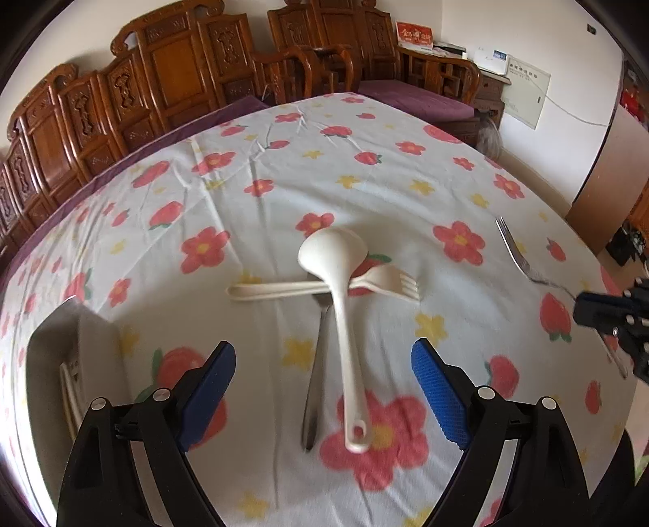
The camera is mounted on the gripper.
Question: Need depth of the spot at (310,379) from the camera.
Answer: About 5.9 in.

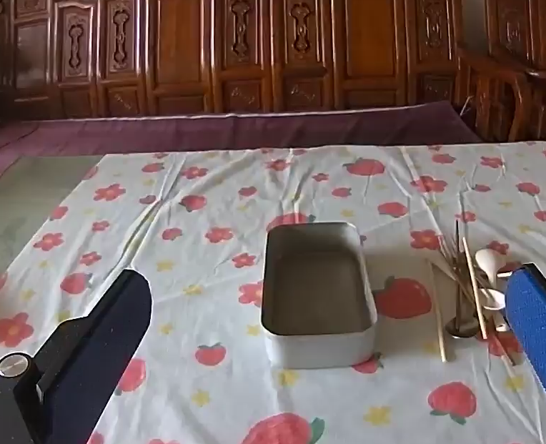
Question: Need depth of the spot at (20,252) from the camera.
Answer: About 26.4 in.

